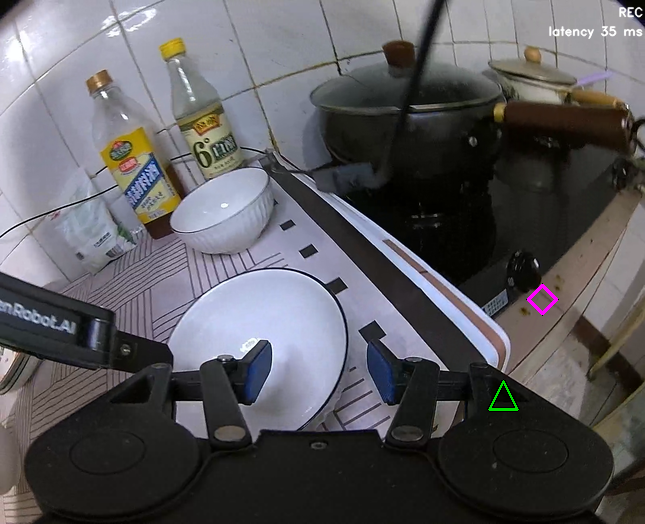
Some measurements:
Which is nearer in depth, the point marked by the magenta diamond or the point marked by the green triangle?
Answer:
The point marked by the green triangle.
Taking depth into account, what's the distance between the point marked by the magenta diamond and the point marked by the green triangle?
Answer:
299 millimetres.
